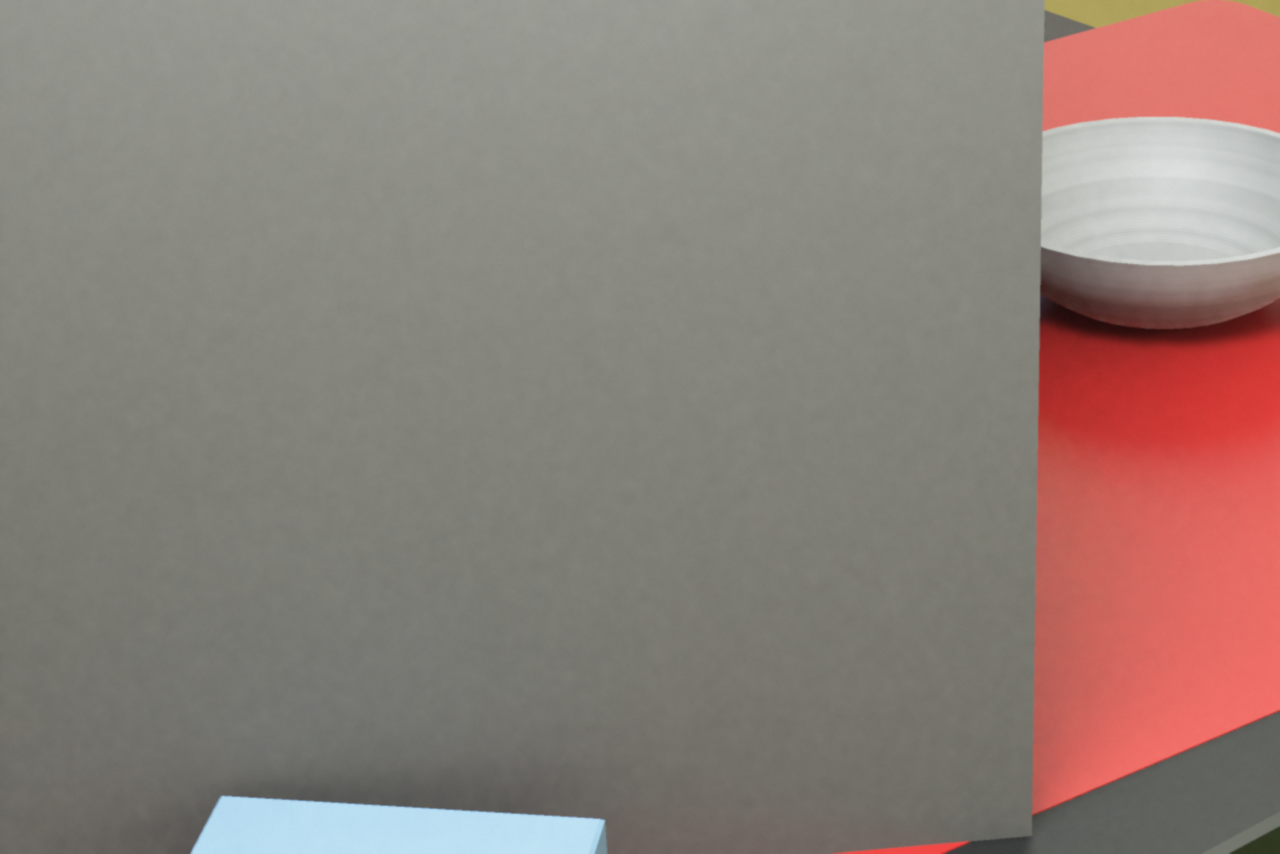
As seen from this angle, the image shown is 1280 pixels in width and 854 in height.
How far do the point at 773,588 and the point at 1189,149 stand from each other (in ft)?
1.24

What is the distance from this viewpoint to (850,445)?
589mm

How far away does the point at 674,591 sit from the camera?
0.60m

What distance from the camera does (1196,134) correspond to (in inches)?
36.40

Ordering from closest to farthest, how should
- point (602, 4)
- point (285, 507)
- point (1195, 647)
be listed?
point (602, 4), point (285, 507), point (1195, 647)

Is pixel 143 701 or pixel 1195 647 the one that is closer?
pixel 143 701

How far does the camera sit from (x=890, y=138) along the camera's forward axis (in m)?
0.56

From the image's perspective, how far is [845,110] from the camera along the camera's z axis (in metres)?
0.55

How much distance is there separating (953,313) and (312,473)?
0.14 m

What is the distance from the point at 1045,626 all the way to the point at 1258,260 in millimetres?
168

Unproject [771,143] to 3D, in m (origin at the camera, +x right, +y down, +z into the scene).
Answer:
(0.026, -0.057, 0.556)

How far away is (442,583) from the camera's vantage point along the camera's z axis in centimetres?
59.7

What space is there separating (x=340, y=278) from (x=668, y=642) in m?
0.11

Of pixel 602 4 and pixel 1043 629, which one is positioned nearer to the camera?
pixel 602 4

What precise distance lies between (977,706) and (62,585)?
20.3 cm

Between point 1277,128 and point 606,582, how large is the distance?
49.8 cm

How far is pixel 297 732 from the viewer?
61.2 cm

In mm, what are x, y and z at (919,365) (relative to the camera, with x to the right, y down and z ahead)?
(59, -13, 582)

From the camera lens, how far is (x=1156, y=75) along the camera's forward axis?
3.502 feet

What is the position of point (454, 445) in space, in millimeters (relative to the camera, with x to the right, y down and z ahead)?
(-39, 4, 582)

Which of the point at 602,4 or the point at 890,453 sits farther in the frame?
the point at 890,453

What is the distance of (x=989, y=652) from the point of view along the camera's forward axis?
61.6 centimetres

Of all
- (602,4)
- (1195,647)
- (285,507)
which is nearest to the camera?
(602,4)
